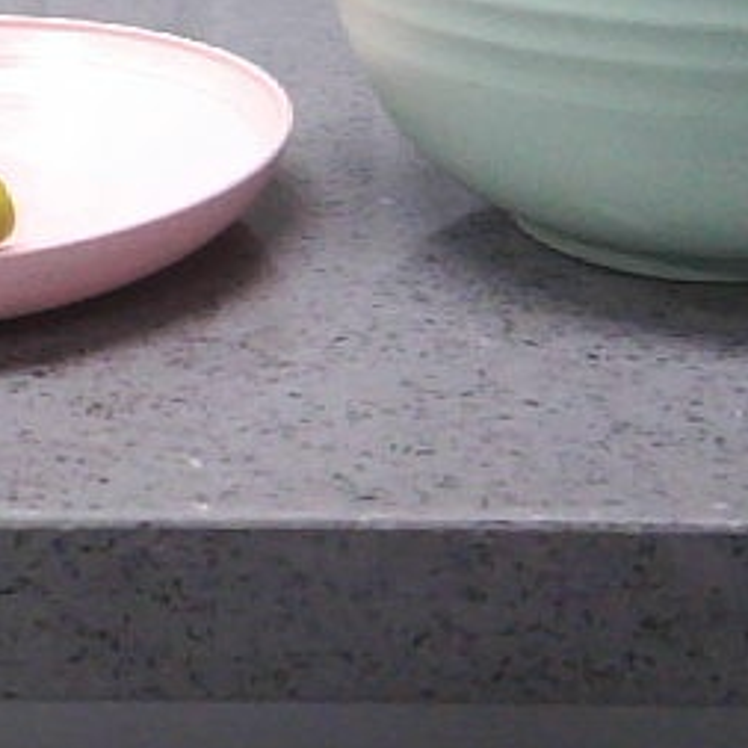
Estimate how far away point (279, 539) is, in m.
0.253
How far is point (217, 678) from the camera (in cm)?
26.4
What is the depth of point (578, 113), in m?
0.287
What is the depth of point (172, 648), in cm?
26.1
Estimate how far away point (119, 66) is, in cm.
44.6
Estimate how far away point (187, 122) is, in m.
0.423
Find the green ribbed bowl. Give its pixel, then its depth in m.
(669, 34), 0.270 m
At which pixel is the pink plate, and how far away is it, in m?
(122, 140), 0.429 m
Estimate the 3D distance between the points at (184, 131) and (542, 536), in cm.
20.3
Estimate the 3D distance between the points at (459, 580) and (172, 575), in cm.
5.0
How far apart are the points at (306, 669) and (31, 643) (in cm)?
5.0
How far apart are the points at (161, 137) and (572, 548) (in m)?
0.210
